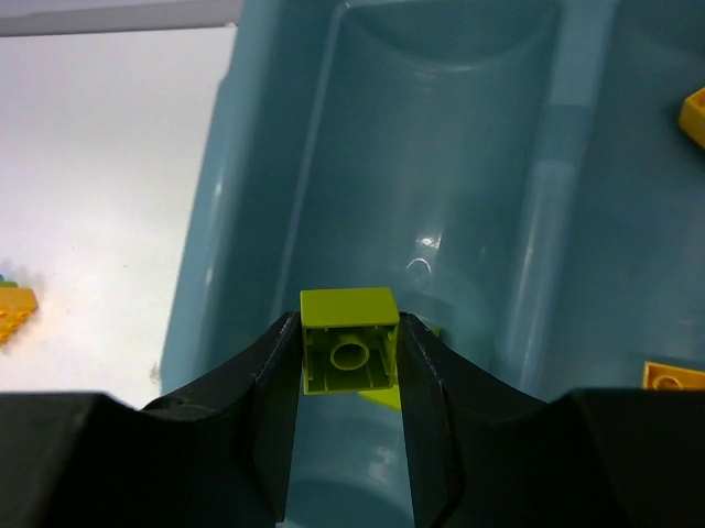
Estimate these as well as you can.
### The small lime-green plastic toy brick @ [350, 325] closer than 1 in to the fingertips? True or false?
True.

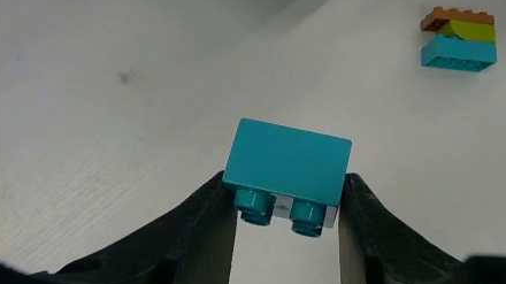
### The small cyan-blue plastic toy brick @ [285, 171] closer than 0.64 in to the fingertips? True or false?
False.

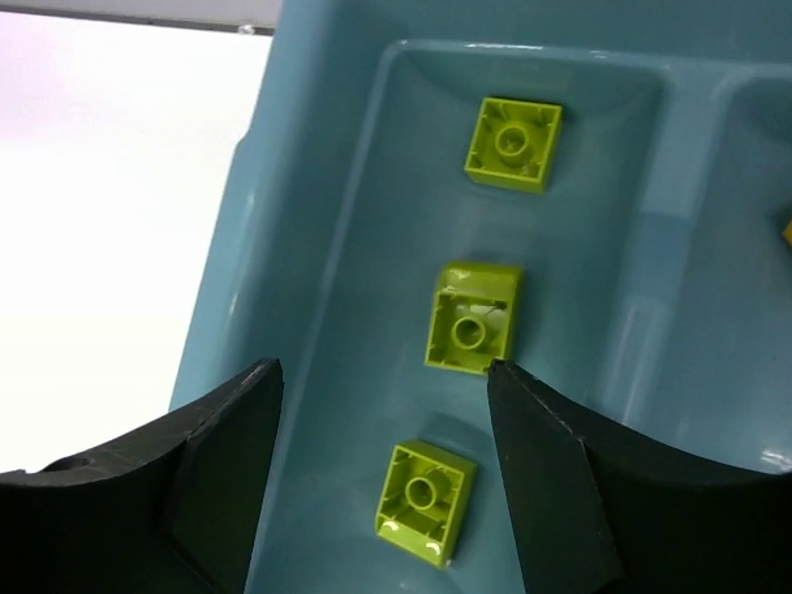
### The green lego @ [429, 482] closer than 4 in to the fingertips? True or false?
True.

